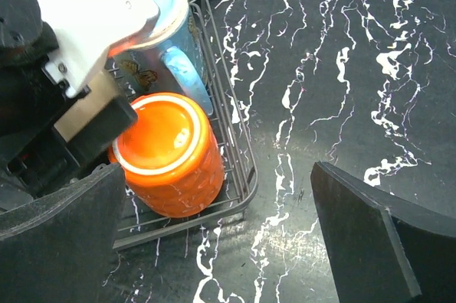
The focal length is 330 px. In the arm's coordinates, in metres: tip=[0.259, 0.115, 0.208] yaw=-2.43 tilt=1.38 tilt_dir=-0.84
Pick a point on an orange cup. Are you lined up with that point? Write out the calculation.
Orange cup: pixel (165, 151)
Spot straight below the gripper: (239, 242)
Offset right in the picture ≈ -0.046 m
Offset up in the picture ≈ 0.048 m
Picture right, in the arm's axes = (cos(yaw), sin(yaw)) = (cos(-2.43), sin(-2.43)) = (-0.757, -0.653)
Picture up, in the arm's axes = (-sin(yaw), cos(yaw)) = (0.653, -0.757)
Move = offset right × picture right + offset up × picture up = -0.046 × (-0.757, -0.653) + 0.048 × (0.653, -0.757) = (0.066, -0.006) m
Target = tip + move = (0.259, 0.115) + (0.066, -0.006) = (0.325, 0.109) m
Length of the move = √(0.066² + (-0.006)²) = 0.066 m
Lined up (within 0.02 m)? 0.066 ≥ 0.02, so no
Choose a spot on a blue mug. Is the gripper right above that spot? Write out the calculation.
Blue mug: pixel (161, 65)
Spot straight below the gripper: (239, 242)
Offset right in the picture ≈ -0.054 m
Offset up in the picture ≈ 0.129 m
Picture right, in the arm's axes = (cos(yaw), sin(yaw)) = (cos(-2.43), sin(-2.43)) = (-0.757, -0.653)
Picture up, in the arm's axes = (-sin(yaw), cos(yaw)) = (0.653, -0.757)
Move = offset right × picture right + offset up × picture up = -0.054 × (-0.757, -0.653) + 0.129 × (0.653, -0.757) = (0.125, -0.062) m
Target = tip + move = (0.259, 0.115) + (0.125, -0.062) = (0.384, 0.053) m
Length of the move = √(0.125² + (-0.062)²) = 0.140 m
Lined up (within 0.02 m)? 0.140 ≥ 0.02, so no
